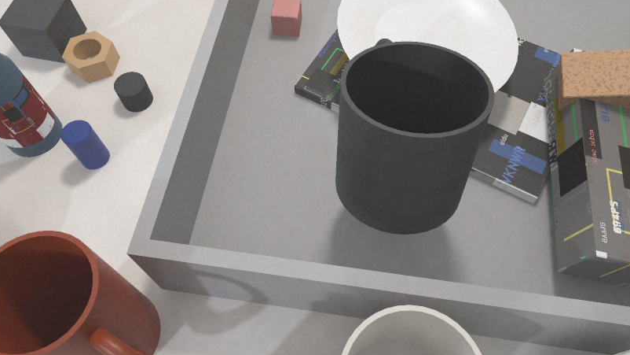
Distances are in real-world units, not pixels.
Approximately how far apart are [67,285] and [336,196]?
198 millimetres

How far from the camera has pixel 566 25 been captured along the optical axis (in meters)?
0.483

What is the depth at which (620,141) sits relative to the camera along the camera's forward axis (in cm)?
35.9

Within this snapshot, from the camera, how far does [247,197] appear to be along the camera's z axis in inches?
15.77

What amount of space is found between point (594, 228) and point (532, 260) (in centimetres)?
6.1

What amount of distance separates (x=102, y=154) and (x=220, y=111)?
3.94 inches

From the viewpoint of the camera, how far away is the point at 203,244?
38.2 cm

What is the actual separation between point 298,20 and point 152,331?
0.295 metres

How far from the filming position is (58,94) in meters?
0.456

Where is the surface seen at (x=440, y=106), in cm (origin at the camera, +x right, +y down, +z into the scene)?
(8.3, -4.7, 33.3)

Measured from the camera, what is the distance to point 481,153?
40.5 cm

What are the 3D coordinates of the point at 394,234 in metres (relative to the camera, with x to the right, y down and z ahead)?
(0.061, 0.044, 0.383)

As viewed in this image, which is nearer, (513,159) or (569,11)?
(513,159)

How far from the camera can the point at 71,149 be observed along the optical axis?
0.391 metres

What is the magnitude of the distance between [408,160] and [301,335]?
15.8cm

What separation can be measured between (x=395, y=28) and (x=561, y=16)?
192 mm

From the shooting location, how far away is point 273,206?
15.60 inches

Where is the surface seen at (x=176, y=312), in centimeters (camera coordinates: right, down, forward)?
(-9.9, 9.6, 36.1)

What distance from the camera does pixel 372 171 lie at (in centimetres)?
28.4
